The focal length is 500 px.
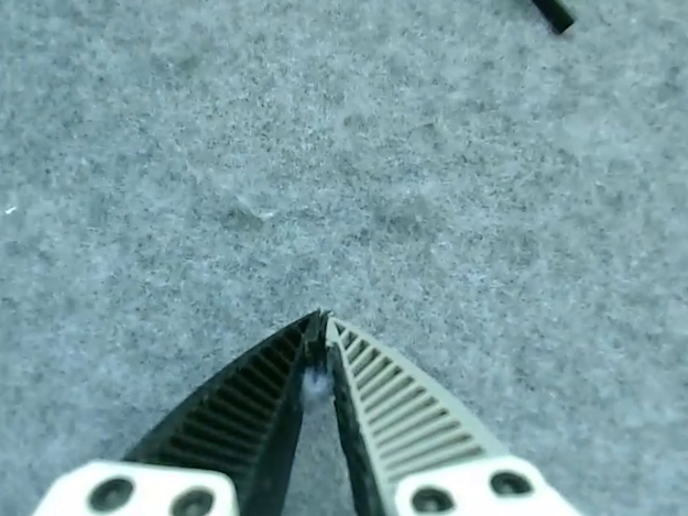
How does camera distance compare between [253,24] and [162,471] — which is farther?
[253,24]

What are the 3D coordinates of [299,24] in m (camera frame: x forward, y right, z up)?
(0.143, -0.013, 0.067)

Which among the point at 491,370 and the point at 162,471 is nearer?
the point at 162,471

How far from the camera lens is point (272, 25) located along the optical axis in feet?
0.471

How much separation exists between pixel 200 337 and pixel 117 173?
0.055 m

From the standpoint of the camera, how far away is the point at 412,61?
0.142m

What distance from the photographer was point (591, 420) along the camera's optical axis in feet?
0.455

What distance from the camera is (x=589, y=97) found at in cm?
14.0

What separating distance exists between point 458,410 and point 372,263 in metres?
0.055

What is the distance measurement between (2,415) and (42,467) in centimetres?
1.8

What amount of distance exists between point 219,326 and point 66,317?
43mm

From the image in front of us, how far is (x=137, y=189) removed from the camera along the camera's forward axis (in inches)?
5.77

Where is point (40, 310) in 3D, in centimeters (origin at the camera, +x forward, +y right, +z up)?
(14.2, -8.6, -1.5)

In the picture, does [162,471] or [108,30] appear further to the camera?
[108,30]

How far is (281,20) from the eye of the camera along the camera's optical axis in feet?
0.471

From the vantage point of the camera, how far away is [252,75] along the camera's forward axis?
0.147 meters

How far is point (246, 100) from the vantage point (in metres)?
0.150

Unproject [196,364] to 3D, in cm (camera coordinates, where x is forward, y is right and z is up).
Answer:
(14.0, -4.1, -3.0)

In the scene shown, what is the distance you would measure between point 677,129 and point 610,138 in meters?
0.019

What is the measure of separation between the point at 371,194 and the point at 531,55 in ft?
0.194

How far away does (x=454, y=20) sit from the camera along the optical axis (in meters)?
0.142
